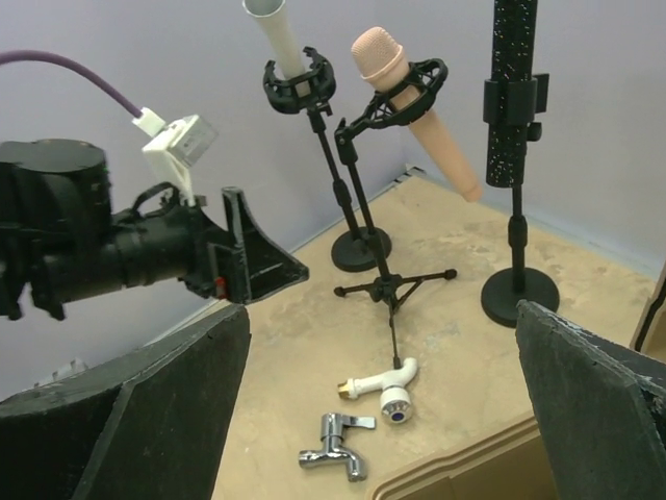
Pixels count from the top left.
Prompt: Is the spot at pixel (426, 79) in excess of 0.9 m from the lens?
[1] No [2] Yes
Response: 1

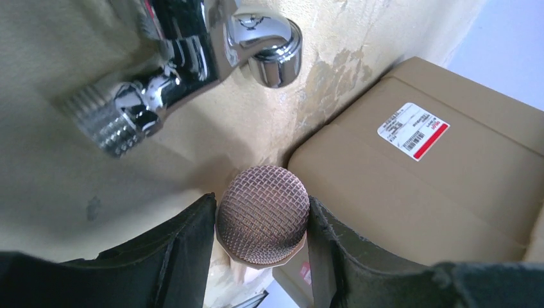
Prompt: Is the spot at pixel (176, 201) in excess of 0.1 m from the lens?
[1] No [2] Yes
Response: 2

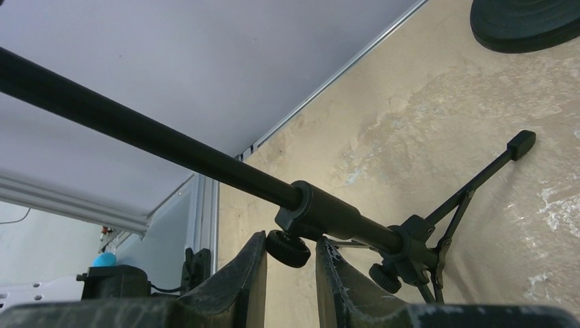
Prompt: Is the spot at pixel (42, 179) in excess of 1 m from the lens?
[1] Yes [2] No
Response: 2

